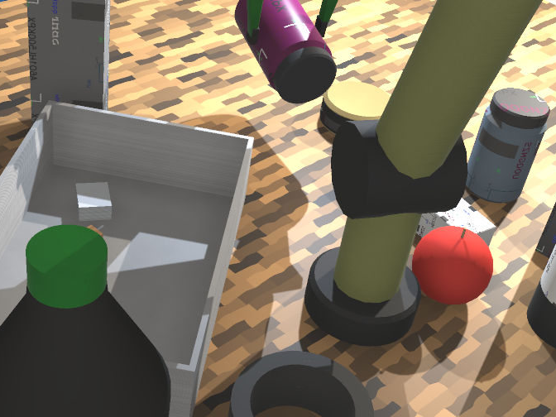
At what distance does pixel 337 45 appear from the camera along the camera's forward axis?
3.851 ft

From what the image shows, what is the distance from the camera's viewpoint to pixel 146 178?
0.87 m

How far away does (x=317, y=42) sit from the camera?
87.3 cm

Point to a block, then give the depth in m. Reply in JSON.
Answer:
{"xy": [93, 201], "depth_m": 0.813}

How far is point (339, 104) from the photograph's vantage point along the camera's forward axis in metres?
0.98

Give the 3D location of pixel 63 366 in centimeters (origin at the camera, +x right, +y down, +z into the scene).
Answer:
(-8.2, 6.0, 33.3)

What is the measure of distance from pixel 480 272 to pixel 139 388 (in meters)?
0.47

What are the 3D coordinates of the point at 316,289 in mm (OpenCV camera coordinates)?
(33, 69, 740)

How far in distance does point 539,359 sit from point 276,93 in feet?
1.51

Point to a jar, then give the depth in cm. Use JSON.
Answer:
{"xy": [289, 50], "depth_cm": 86.5}

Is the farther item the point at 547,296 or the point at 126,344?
the point at 547,296

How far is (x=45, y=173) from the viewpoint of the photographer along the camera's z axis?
85.4cm

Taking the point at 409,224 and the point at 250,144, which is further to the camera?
the point at 250,144

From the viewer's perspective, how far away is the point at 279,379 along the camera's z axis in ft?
2.15

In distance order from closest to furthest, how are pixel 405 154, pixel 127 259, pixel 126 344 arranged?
pixel 126 344 < pixel 405 154 < pixel 127 259

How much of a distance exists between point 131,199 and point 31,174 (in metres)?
0.10

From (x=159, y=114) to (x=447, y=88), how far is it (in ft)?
1.57

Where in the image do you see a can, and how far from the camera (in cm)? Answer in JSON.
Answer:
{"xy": [352, 103], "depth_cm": 98.9}

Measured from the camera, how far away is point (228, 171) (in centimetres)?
85.6

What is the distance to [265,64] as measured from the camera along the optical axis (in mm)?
886
